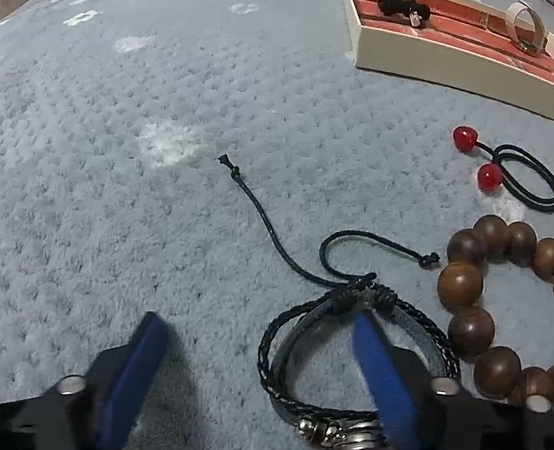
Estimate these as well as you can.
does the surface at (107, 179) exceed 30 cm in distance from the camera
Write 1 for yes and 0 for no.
0
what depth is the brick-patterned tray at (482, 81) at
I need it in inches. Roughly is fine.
9 in.
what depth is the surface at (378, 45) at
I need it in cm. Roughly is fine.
22 cm.
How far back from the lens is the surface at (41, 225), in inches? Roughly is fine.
5 in.
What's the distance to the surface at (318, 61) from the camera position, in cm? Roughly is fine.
24 cm.
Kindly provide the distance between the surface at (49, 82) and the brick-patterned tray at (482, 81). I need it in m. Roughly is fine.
0.34 m.
